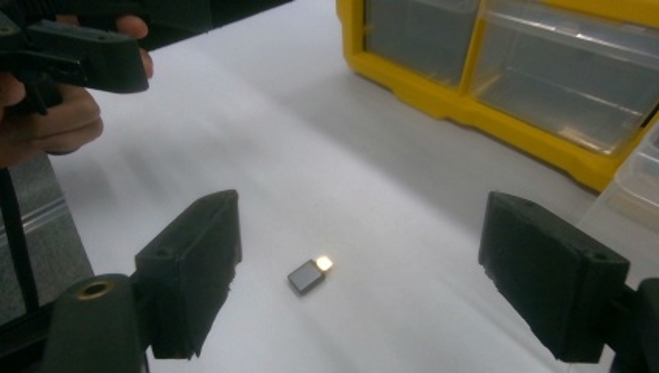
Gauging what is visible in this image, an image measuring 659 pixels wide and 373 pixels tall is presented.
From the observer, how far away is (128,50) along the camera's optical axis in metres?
0.134

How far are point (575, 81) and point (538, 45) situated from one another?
0.034 metres

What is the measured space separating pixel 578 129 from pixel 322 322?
21.5 centimetres

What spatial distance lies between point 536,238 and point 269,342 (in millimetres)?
152

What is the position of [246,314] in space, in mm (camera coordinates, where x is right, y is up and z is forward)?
(-48, -74, 194)

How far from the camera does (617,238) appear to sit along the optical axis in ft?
0.492

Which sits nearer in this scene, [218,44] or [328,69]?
[328,69]

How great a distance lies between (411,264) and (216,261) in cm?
15.4

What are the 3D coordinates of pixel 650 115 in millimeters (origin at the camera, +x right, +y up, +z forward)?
(187, 41, 196)

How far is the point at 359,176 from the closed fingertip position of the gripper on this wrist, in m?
0.151

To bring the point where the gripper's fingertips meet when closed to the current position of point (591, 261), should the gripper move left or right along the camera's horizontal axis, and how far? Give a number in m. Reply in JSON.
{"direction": "right", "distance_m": 0.042}

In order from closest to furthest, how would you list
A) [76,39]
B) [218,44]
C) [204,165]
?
[76,39], [204,165], [218,44]

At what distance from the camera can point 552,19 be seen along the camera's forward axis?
0.201m

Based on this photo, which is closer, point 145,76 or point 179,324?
point 179,324

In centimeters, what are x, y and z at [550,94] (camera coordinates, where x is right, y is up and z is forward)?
(15.5, 6.4, 23.4)

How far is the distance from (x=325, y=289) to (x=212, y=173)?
13.7 centimetres

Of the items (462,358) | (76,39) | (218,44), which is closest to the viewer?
(76,39)

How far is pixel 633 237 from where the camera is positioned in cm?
14.4

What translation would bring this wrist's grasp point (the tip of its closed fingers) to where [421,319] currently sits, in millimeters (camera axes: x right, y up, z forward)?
(43, -67, 74)

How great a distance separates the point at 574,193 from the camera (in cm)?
23.8

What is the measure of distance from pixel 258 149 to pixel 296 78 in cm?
11.6

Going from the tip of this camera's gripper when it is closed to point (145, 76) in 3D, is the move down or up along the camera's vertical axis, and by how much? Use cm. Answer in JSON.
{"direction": "up", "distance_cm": 5.4}

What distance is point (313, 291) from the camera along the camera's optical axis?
201 millimetres

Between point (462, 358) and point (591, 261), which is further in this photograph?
point (462, 358)

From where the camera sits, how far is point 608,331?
6.7cm

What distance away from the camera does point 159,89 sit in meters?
0.364

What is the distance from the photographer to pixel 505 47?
0.240 metres
